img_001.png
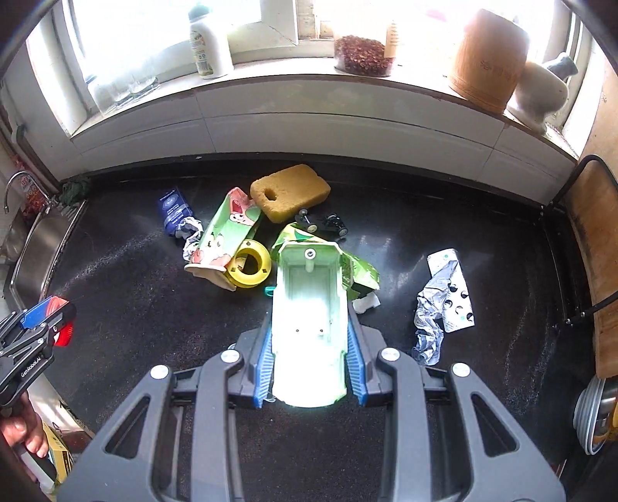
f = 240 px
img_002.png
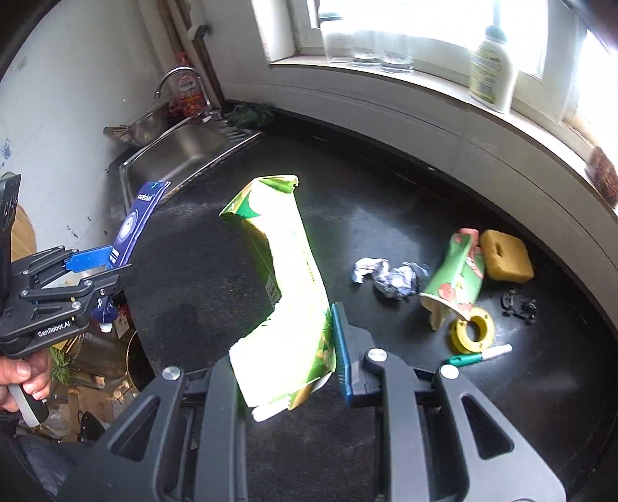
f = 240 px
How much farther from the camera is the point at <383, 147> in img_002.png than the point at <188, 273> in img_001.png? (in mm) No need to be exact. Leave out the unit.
82

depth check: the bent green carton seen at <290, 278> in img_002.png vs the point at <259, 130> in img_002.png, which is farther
point at <259, 130> in img_002.png

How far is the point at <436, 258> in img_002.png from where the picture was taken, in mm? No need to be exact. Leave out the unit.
299

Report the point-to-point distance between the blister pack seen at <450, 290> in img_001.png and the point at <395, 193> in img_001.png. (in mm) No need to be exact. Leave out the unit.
178

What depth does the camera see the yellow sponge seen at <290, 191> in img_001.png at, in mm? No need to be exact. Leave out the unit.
304

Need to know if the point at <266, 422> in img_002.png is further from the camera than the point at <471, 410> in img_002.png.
yep

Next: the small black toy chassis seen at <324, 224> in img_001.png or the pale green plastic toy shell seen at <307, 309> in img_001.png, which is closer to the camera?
pale green plastic toy shell

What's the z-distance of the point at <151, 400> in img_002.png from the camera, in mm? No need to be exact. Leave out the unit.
49

